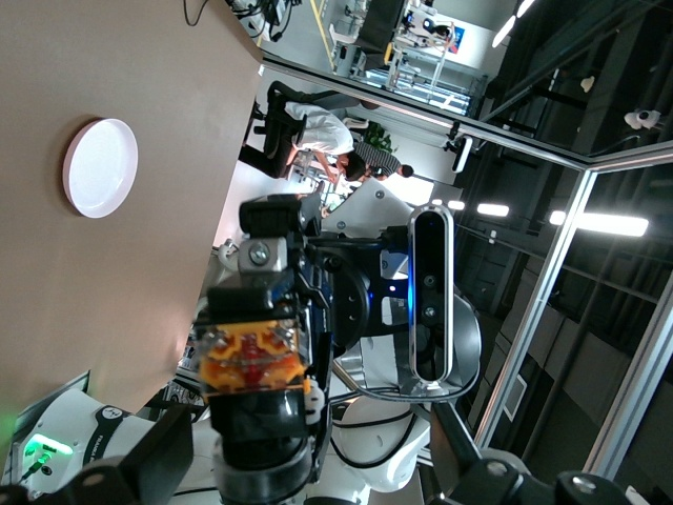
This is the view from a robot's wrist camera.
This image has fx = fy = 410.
[request] Which sits in front relative to the camera, the spot at pixel (279, 475) or the spot at pixel (383, 471)? Return JSON.
[reply] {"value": "spot at pixel (279, 475)"}
[request] Find out if the spot at pixel (183, 240) is farther than 2.1 m from the camera
Return JSON.
[reply] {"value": false}
[request] What's the difference between how far the spot at pixel (131, 363) is and how far the spot at pixel (81, 301) is from the camera? Answer in metres. Return JSON.
[reply] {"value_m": 0.324}
[request] What's the range from the camera to the spot at pixel (57, 461)? Answer in metres. Return JSON.
[reply] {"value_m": 0.783}
[request] How far does the camera sit from the spot at pixel (211, 164)? Answer in metres. Return JSON.
[reply] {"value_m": 1.269}
